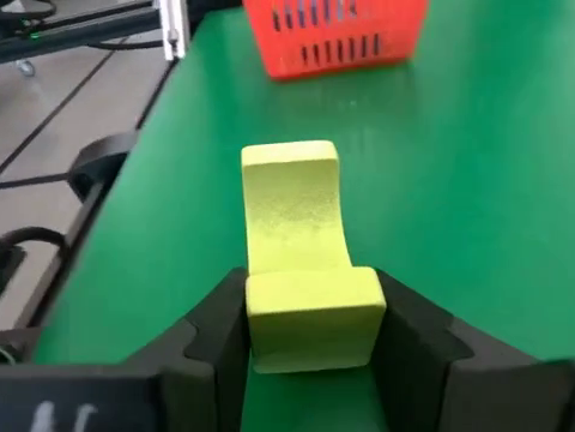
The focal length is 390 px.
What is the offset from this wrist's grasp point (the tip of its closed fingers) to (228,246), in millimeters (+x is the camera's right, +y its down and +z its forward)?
(-25, -8, 34)

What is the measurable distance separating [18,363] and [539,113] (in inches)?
8.95

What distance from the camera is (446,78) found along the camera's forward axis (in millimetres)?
218

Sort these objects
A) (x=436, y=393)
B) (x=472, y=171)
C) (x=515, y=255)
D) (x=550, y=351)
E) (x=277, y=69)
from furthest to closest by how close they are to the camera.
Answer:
(x=277, y=69), (x=472, y=171), (x=515, y=255), (x=550, y=351), (x=436, y=393)

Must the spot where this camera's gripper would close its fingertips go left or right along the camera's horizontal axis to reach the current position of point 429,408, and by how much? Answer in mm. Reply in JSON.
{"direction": "right", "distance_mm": 21}

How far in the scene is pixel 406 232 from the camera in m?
0.14

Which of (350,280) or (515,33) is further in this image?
(515,33)

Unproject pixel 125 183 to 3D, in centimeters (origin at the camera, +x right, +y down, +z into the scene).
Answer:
(-7.9, -1.6, 18.4)

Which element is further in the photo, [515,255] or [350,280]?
[515,255]

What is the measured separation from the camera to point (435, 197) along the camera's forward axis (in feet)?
0.49

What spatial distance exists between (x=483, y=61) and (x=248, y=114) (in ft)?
0.45

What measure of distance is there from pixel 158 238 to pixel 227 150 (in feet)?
0.20

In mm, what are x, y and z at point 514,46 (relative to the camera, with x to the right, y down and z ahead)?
(132, -99, 235)

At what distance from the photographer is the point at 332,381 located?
103 millimetres

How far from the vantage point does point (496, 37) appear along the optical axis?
0.25m

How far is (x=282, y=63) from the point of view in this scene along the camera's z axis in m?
0.23

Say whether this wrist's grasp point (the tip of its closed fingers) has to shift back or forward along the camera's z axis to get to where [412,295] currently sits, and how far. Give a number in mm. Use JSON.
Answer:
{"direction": "back", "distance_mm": 23}

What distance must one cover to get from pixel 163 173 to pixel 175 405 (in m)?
0.16

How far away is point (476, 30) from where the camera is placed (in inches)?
10.22

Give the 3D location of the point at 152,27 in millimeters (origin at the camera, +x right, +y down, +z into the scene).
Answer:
(-142, -199, 399)

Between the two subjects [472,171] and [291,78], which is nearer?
[472,171]

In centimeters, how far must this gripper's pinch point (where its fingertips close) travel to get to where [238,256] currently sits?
3.6

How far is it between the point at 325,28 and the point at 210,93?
0.08m

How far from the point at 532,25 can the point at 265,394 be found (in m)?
0.27

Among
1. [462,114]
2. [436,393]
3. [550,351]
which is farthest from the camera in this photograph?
[462,114]

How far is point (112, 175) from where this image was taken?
0.685 feet

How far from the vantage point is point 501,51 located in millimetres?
232
